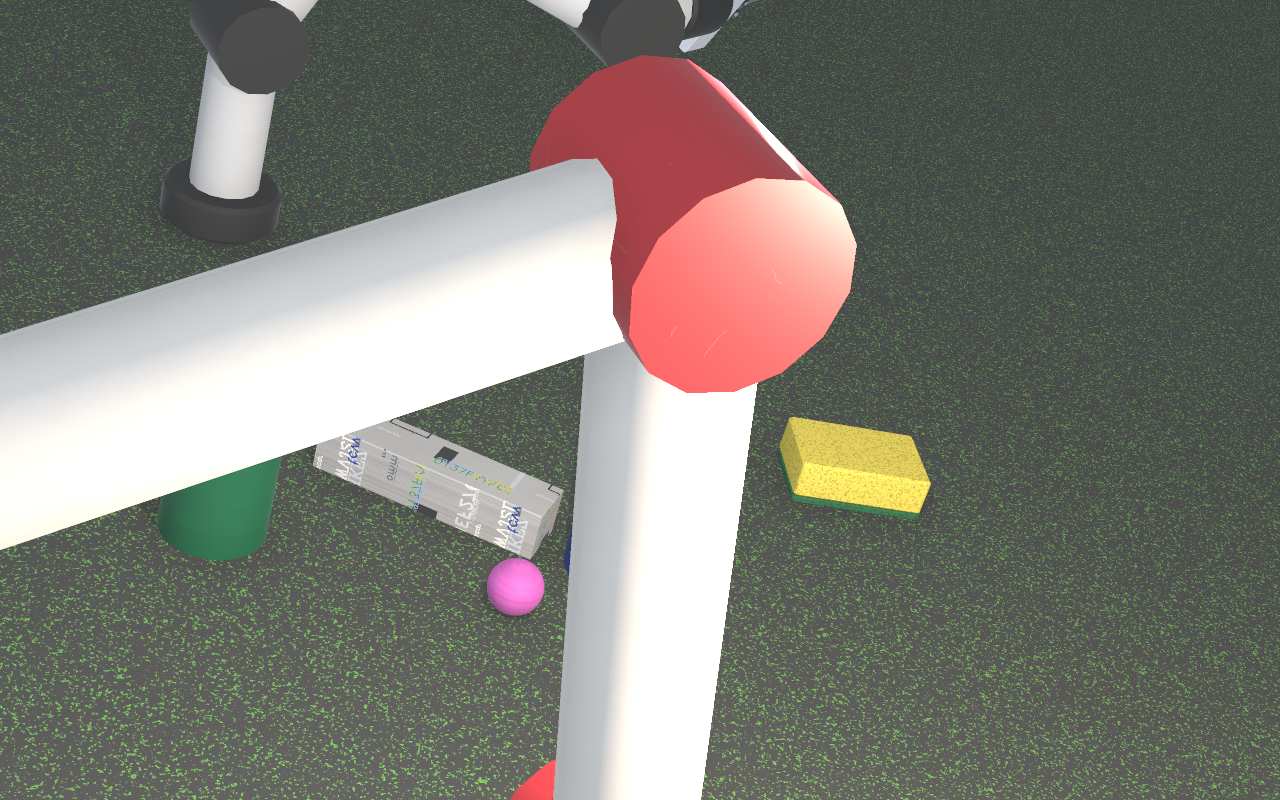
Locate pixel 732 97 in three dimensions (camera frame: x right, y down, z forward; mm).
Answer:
(34, -111, 713)

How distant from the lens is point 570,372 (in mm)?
1647

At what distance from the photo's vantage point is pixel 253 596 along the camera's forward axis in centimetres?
129.2

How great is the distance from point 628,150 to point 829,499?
0.92 meters

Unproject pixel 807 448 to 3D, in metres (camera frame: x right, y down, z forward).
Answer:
(0.135, 0.039, 1.566)

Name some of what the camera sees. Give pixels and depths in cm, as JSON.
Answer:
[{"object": "ball", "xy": [515, 586], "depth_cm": 132.2}, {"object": "sponge", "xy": [852, 468], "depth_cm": 155.7}]

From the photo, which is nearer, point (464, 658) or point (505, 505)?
point (464, 658)

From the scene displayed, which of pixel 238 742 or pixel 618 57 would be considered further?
pixel 618 57

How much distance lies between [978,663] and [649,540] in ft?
2.46

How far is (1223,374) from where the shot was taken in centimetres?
198.0

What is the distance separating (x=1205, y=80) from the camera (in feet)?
9.25

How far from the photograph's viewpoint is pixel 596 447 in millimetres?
737

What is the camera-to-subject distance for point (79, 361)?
0.62m

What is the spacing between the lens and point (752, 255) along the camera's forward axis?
0.66 metres

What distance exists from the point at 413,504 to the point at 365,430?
65 millimetres

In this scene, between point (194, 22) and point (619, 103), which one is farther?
point (194, 22)

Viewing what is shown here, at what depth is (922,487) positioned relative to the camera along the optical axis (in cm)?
157.0

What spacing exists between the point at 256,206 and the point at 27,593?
0.53m
